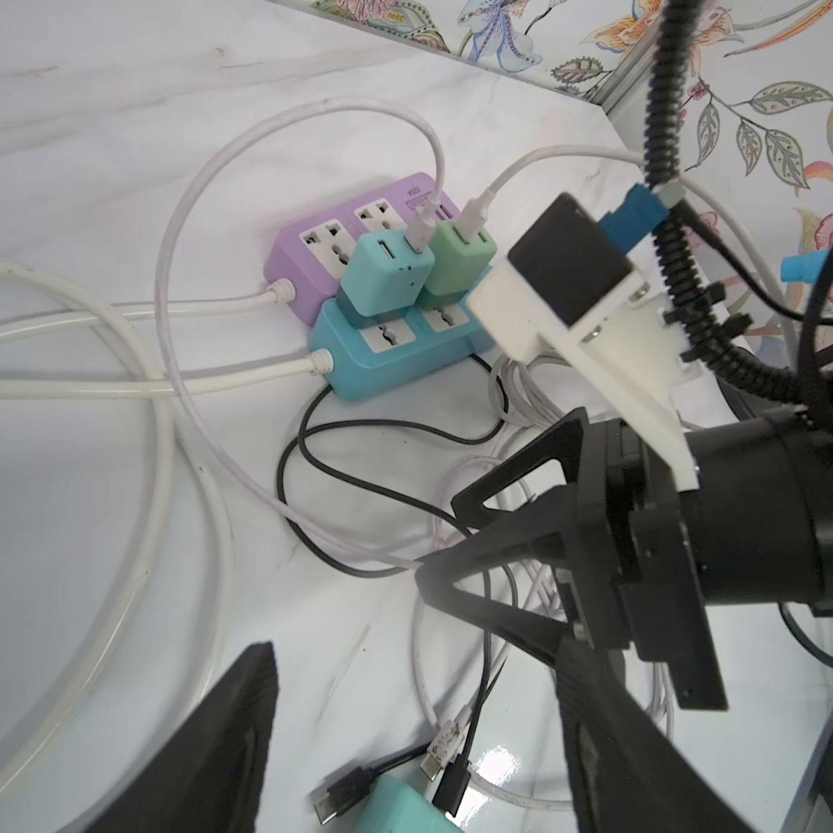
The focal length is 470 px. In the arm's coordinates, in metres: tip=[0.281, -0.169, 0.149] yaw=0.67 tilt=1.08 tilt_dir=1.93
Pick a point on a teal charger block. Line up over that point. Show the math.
Teal charger block: at (396, 805)
Where the gripper would land: (263, 685)
Offset right in the picture ≈ 0.052 m
Offset up in the picture ≈ -0.039 m
Picture right, in the arm's axes = (cos(yaw), sin(yaw)) = (cos(0.67), sin(0.67)) = (0.784, 0.621)
Picture up, in the arm's axes = (-sin(yaw), cos(yaw)) = (-0.621, 0.784)
Move = offset right × picture right + offset up × picture up = 0.052 × (0.784, 0.621) + (-0.039) × (-0.621, 0.784) = (0.065, 0.002) m
Target = tip + move = (0.281, -0.169) + (0.065, 0.002) = (0.346, -0.167) m
Distance to move = √(0.065² + 0.002²) = 0.065 m
Already lined up (within 0.02 m)? 0.065 ≥ 0.02, so no
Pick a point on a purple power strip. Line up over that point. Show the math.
Purple power strip: at (294, 264)
Where the gripper would land: (263, 685)
Offset right in the picture ≈ -0.021 m (measured in the arm's xy plane; from this camera angle, the point appears right of the landing spot)
Offset up in the picture ≈ 0.194 m
Picture right, in the arm's axes = (cos(yaw), sin(yaw)) = (cos(0.67), sin(0.67)) = (0.784, 0.621)
Picture up, in the arm's axes = (-sin(yaw), cos(yaw)) = (-0.621, 0.784)
Move = offset right × picture right + offset up × picture up = -0.021 × (0.784, 0.621) + 0.194 × (-0.621, 0.784) = (-0.137, 0.139) m
Target = tip + move = (0.281, -0.169) + (-0.137, 0.139) = (0.144, -0.030) m
Distance to move = √((-0.137)² + 0.139²) = 0.195 m
Already lined up (within 0.02 m)? 0.195 ≥ 0.02, so no
